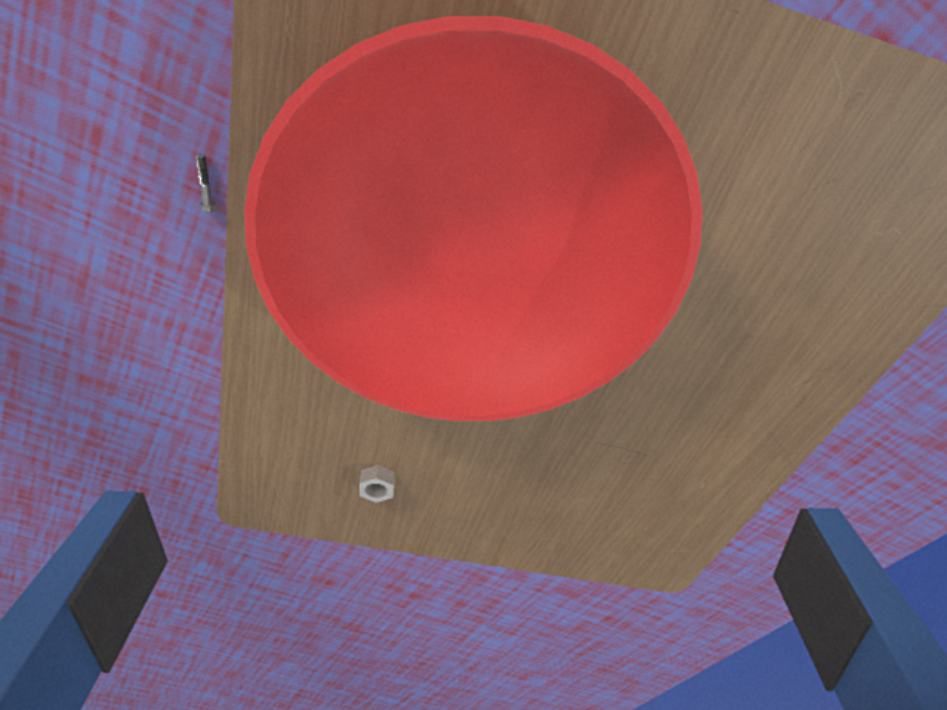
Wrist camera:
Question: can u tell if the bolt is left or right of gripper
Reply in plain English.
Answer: My answer: left.

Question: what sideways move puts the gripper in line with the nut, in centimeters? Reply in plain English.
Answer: About 5.0 centimetres left.

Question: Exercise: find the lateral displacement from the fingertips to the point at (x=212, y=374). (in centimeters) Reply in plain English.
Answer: About 11.2 centimetres left, I think.

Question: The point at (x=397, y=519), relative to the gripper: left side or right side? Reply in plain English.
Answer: Left, judging by the image.

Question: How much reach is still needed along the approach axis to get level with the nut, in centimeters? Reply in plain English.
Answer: 15.9 centimetres in the pointing direction.

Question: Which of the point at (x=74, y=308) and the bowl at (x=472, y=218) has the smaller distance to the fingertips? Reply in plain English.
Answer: The bowl — that one's closer.

